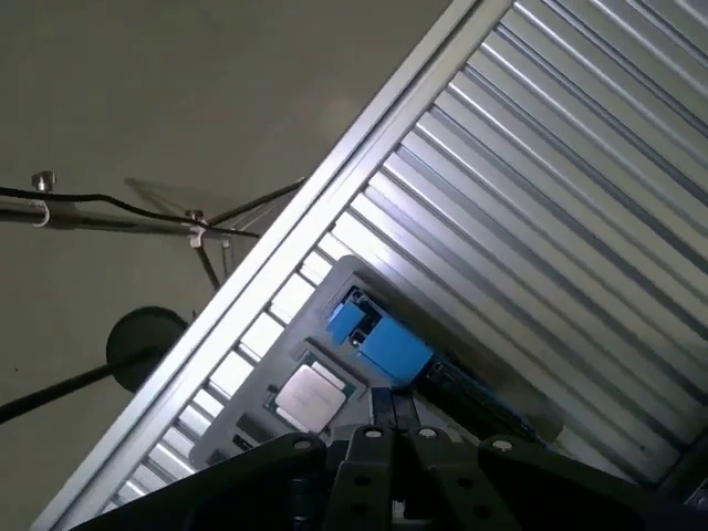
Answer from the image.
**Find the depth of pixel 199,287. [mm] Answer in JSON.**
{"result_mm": 1162}

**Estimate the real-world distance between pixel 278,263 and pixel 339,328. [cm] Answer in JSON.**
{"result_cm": 17.3}

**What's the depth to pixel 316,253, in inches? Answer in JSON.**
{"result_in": 13.3}

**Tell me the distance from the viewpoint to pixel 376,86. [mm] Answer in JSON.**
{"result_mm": 1148}

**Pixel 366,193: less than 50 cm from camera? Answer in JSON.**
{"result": true}

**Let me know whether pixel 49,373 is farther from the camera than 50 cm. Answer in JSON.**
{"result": true}

